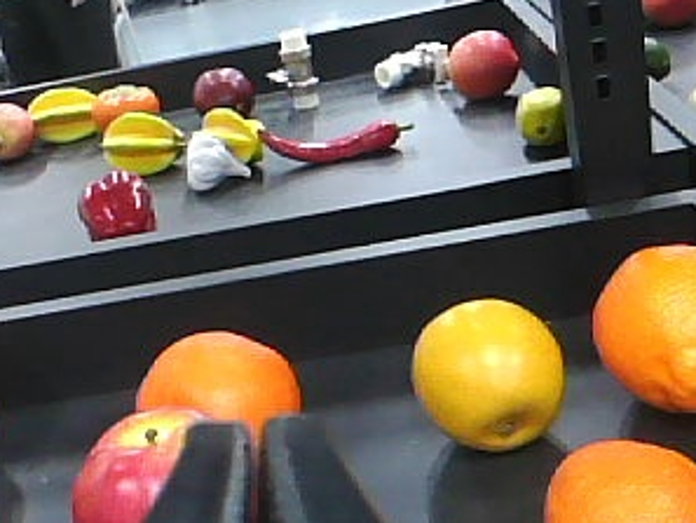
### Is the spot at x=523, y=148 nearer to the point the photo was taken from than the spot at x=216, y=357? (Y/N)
N

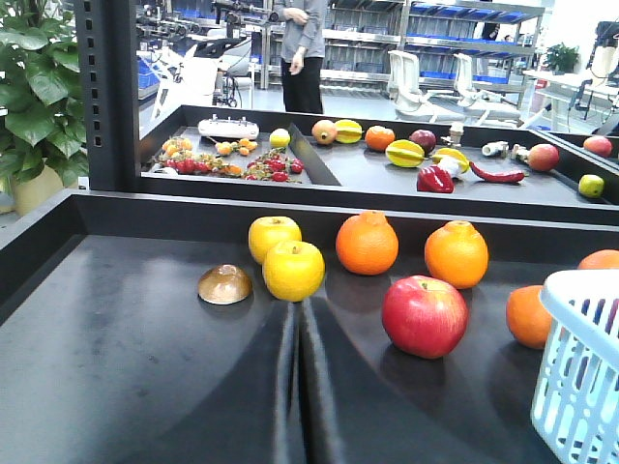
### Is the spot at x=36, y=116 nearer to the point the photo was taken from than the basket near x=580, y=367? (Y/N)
N

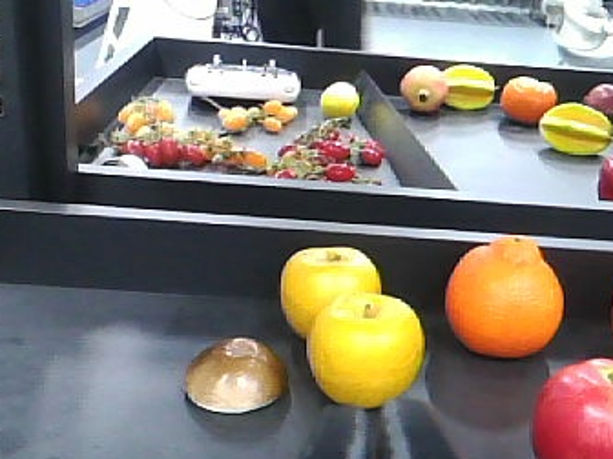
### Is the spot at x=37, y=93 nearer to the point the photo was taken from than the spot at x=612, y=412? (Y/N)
N

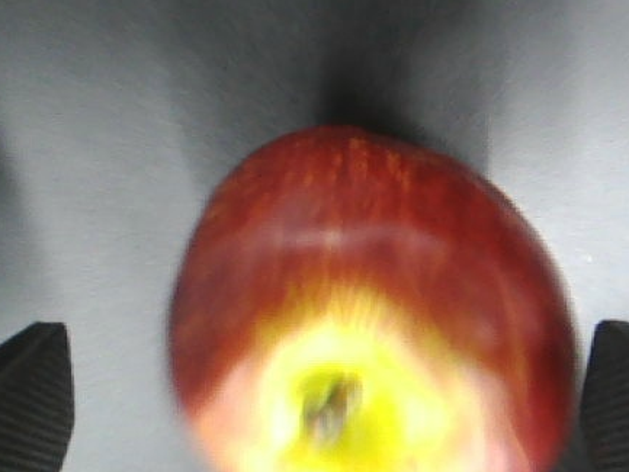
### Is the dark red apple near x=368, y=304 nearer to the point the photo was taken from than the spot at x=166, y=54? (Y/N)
Y

